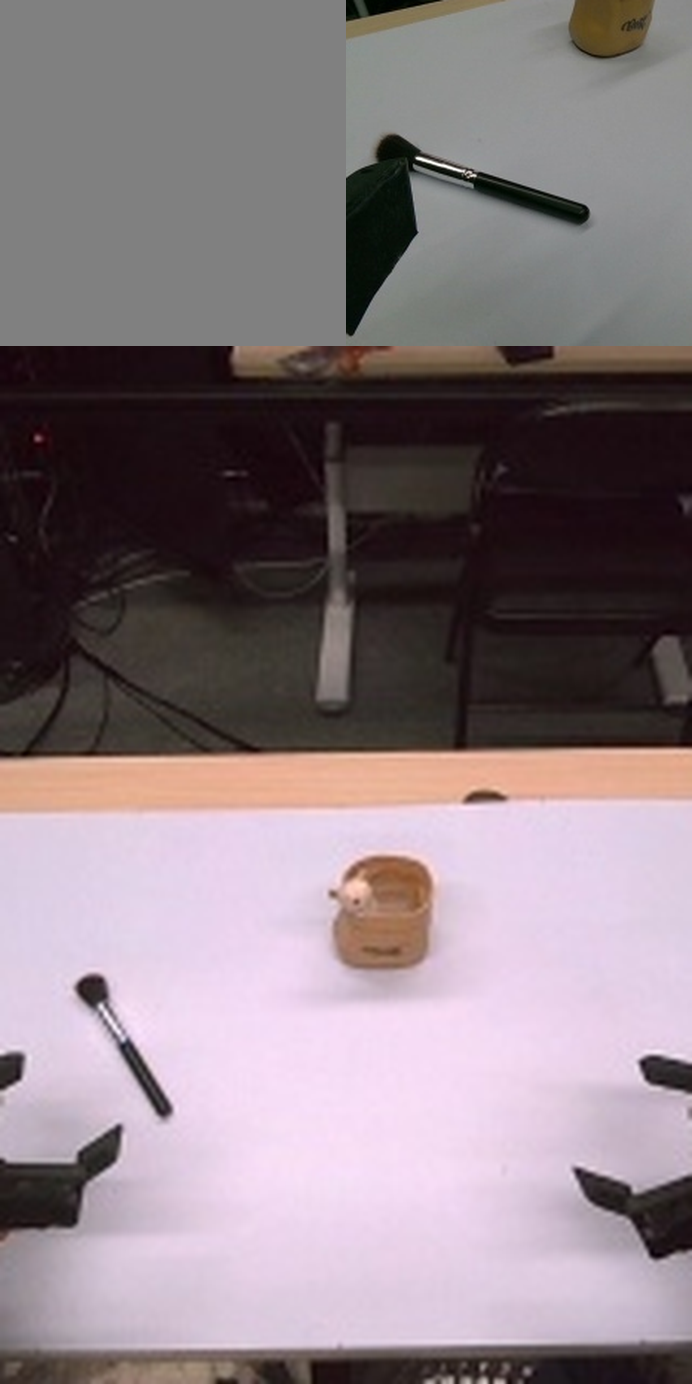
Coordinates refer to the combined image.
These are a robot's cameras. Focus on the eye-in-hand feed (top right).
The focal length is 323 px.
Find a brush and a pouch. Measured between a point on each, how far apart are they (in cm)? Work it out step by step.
Brush: pixel (487, 183), depth ≈ 19.9 cm
Pouch: pixel (611, 21), depth ≈ 30.1 cm
Gap in the image plane ≈ 17.6 cm
Depth gap = 30.1 - 19.9 = 10.2 cm
Total distance = √(gap in the image plane² + depth gap²) = √(17.6² + 10.2²) = 20.3 cm
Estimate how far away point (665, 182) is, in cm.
21.4
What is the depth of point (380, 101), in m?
0.27
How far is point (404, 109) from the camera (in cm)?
25.9
